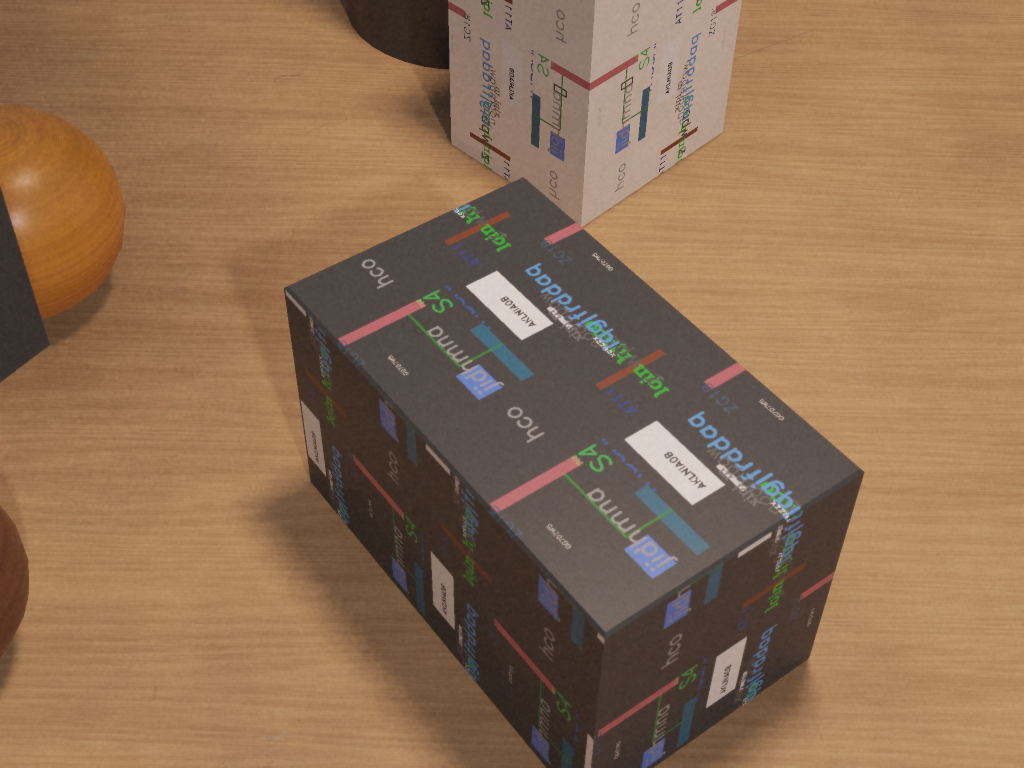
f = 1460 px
is the box located at (567, 478) closer than 0.1 meters to the camera -> Nope.
Which would the camera see as farther away: the spot at pixel (379, 765) or the spot at pixel (906, 308)? -> The spot at pixel (906, 308) sits farther back.
Do you think the spot at pixel (616, 149) or the spot at pixel (584, 421) is closer to the camera? -> It's the spot at pixel (584, 421).
Could you estimate how far the spot at pixel (563, 269) is from the camera? -> About 0.346 meters.
Tell which is farther away: the spot at pixel (370, 191) or the spot at pixel (50, 305). -> the spot at pixel (370, 191)
how far away is the spot at pixel (563, 269) from the box located at (567, 478) -> Around 0.064 meters, point to point.
